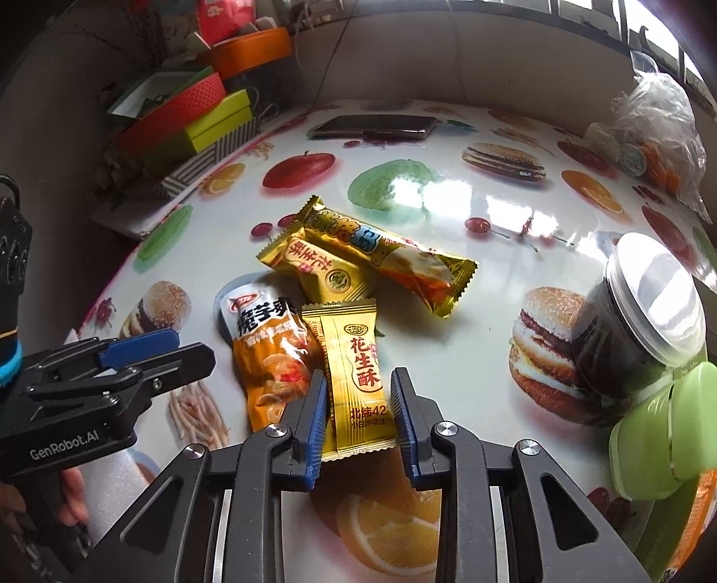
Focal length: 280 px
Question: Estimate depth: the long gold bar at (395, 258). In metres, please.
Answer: 0.147 m

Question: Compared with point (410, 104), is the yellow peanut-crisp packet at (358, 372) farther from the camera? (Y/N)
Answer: N

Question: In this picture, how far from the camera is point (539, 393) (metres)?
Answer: 0.110 m

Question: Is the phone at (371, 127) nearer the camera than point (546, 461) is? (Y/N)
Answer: N

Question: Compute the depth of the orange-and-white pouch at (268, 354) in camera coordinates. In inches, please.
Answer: 5.5 in

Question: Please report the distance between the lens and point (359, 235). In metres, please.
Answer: 0.160 m

